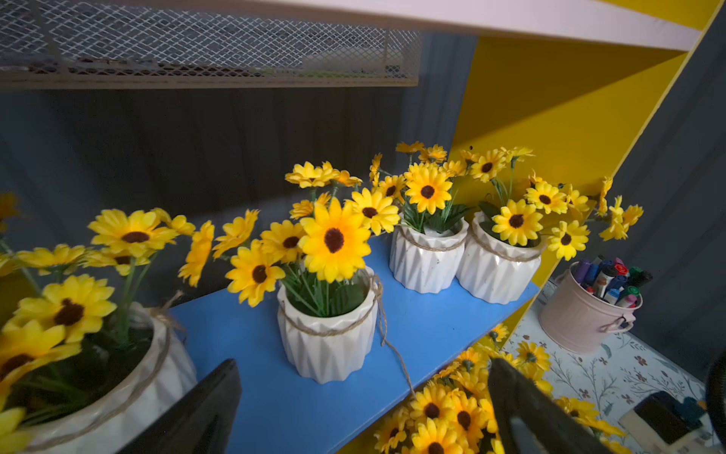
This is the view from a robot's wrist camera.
how about the blue board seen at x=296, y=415, up or down from the gripper axis in the gripper cam? Answer: down
how far do I still have to push forward to be even with the twine seen at x=376, y=284
(Unit: cm) Roughly is fine. Answer: 12 centimetres
In which direction and by how much should the end effector translate sideways to align with the blue board in cm? Roughly is fine. Answer: 6 centimetres left
How far are the tips of the gripper jaws from the white pot seen at x=495, y=278 in cm? Roughly is fine. Answer: 26 centimetres
How far must I translate sideways so my jaws align with the sunflower pot seen at x=427, y=254 in cm? Roughly is fine. Answer: 7 centimetres right
What is the remaining forward travel for the fingers to reach the sunflower pot seen at x=427, y=254 in cm? Roughly is fine. Answer: 19 centimetres
how far do I still have to push forward to be even with the blue board
(Unit: cm) Roughly is fine. Answer: 6 centimetres
